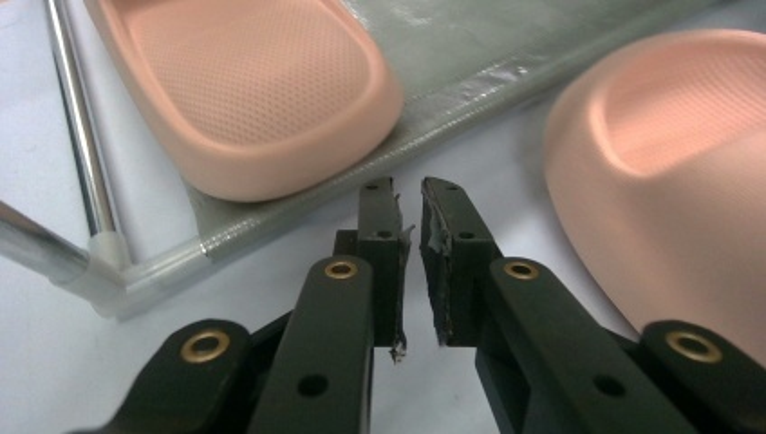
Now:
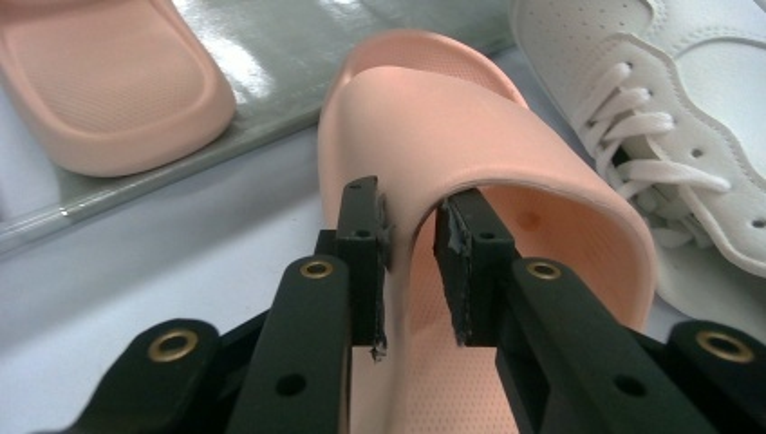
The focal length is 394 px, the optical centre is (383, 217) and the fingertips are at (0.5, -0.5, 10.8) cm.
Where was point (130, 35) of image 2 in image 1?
[270, 9]
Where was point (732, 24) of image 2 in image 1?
out of view
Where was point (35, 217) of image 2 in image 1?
[173, 258]
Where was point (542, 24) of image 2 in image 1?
out of view
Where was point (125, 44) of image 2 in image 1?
[265, 22]
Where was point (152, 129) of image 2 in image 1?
[312, 136]
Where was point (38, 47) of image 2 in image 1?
[166, 34]
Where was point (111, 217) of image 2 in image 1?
[256, 253]
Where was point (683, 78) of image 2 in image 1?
out of view
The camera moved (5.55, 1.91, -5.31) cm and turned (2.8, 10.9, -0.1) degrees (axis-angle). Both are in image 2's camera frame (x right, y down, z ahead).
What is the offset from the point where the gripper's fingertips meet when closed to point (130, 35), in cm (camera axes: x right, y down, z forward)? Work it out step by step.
In image 1: (270, 9)
Lens distortion: small
Without the rotation = (270, 9) rotated by (-2.8, -10.9, 0.1) degrees = (188, 18)
Disparity in x = 188 - 130 = 58 px
Pixels from centre = 188 - 383 = -195 px
Depth = (focal length * move right - pixels from centre * move ahead) / disparity = (394 * 5.55 - (-195) * (-5.31)) / 58 = (2186.7 - 1035.45) / 58 = 1151.25 / 58 = 19.8 cm
Right of the camera: about -12.8 cm
Down from the camera: about -9.3 cm
Offset = (right, down, depth) - fingertips = (-12.8, -9.3, 19.8) - (0.5, -0.5, 10.8) = (-13.3, -8.8, 9.0) cm
Would the fingertips close on that exact spot? no
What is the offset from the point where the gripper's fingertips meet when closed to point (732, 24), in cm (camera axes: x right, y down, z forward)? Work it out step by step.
In image 1: out of view, so can't triangulate
Depth by eye: about 15.1 cm
Right of the camera: about 13.5 cm
Down from the camera: about -7.5 cm
Offset = (right, down, depth) - fingertips = (13.5, -7.5, 15.1) - (0.5, -0.5, 10.8) = (13.0, -7.0, 4.3) cm
Would the fingertips close on that exact spot? no
